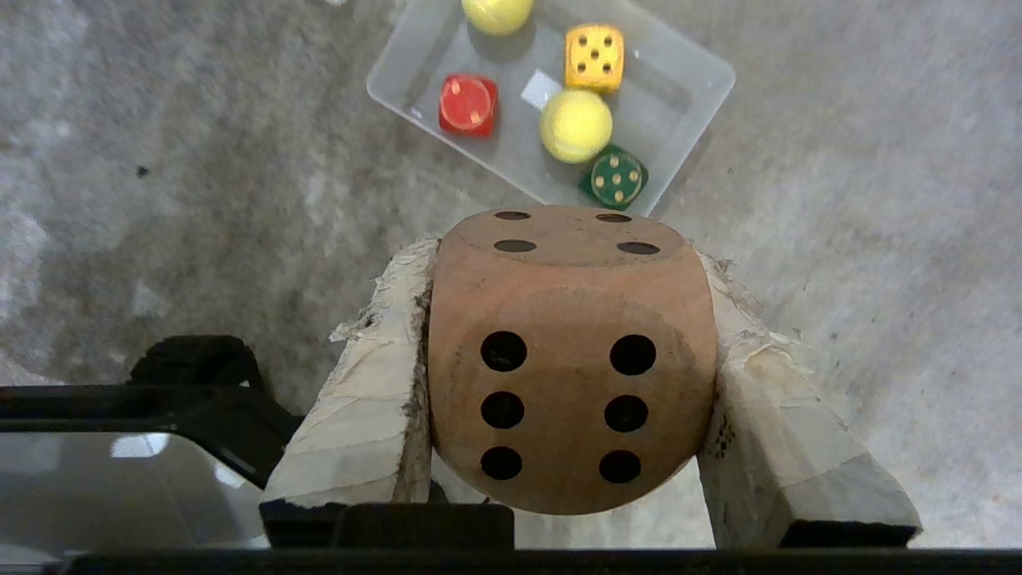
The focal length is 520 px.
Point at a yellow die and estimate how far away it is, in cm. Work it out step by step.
Position in the image: (594, 41)
Opposite edges: (564, 57), (623, 57)
Apparent span = 623 - 564 = 59 px
Actual span ~ 5.1 cm
Depth = focal length * actual span / apparent span = 520 * 5.1 / 59 = 44.9 cm
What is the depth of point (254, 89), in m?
0.511
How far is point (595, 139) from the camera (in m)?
0.450
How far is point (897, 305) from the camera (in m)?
0.520
